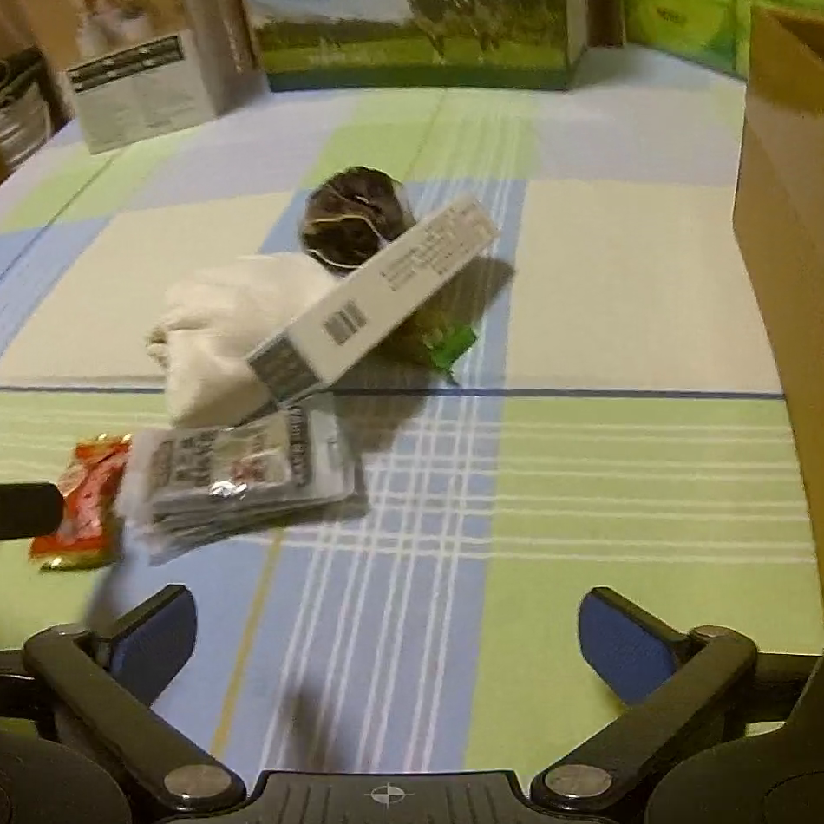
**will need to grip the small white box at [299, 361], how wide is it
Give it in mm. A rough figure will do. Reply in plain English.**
The breadth of the small white box at [299, 361] is about 26 mm.

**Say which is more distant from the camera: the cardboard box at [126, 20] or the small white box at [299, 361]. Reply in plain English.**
Measured from the camera, the farther of the cardboard box at [126, 20] and the small white box at [299, 361] is the cardboard box.

